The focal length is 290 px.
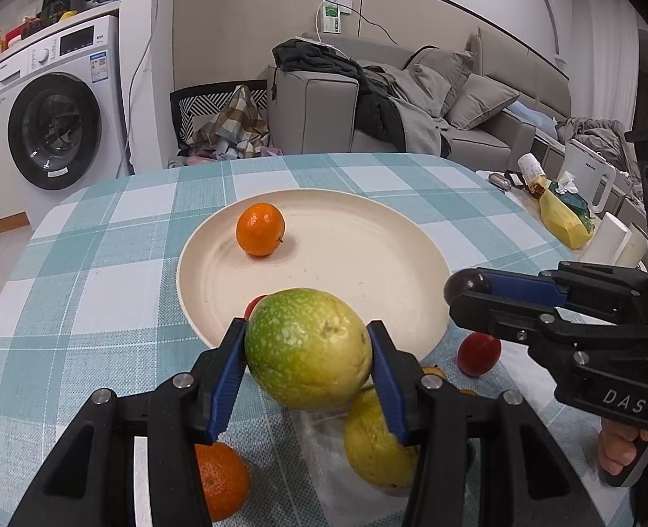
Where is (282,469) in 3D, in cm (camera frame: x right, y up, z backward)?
(-1.9, -10.4, -11.6)

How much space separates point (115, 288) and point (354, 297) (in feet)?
0.624

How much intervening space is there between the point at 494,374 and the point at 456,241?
6.12 inches

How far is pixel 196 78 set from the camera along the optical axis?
1.174m

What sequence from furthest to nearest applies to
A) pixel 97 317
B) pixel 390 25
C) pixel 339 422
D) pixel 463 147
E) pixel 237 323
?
pixel 390 25 → pixel 463 147 → pixel 97 317 → pixel 339 422 → pixel 237 323

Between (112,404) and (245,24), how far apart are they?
164.4 centimetres

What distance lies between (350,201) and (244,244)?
11.4 centimetres

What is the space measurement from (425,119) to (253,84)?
3.027 feet

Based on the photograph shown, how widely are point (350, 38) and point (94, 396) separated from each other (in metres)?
1.727

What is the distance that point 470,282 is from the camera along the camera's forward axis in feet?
0.433

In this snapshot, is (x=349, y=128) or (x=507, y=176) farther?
(x=349, y=128)

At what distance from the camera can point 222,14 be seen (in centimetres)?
96.8

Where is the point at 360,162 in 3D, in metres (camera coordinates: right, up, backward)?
(0.056, 0.152, -0.413)

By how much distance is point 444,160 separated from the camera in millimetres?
488

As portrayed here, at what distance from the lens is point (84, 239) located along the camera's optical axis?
8.72 inches

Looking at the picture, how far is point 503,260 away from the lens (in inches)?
10.58

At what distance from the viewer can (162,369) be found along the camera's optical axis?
0.146 meters

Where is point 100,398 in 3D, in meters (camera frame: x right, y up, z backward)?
(-0.066, -0.042, -0.059)

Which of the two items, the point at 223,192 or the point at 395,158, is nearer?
the point at 223,192

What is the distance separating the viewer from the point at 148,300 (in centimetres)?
18.3

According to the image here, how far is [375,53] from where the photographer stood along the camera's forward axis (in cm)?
128.8

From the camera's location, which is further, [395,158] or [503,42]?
[503,42]

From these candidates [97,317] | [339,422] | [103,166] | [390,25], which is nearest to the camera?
[339,422]
